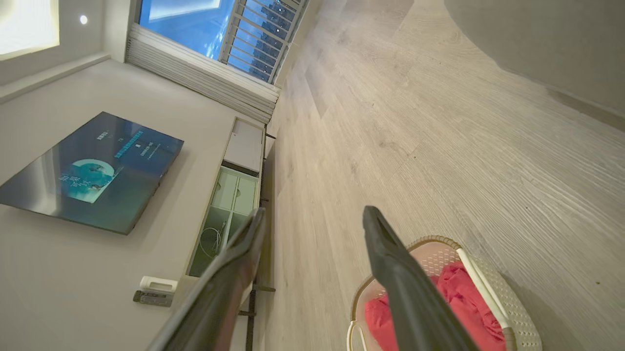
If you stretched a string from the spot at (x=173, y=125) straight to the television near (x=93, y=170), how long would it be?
Straight line: 1.2 metres.
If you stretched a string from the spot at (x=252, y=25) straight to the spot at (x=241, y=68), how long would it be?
Straight line: 0.7 metres.
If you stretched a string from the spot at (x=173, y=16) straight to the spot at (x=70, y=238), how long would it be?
Straight line: 3.5 metres.
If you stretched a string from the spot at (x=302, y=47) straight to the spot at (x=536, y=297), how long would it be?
Straight line: 3.7 metres.
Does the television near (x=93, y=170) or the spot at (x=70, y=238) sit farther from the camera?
The television near (x=93, y=170) is the farther one.
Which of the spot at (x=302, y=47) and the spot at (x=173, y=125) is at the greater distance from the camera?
It's the spot at (x=302, y=47).
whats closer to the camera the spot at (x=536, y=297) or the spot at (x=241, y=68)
The spot at (x=536, y=297) is nearer the lens.
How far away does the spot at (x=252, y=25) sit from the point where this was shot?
It's 3.7 metres away.
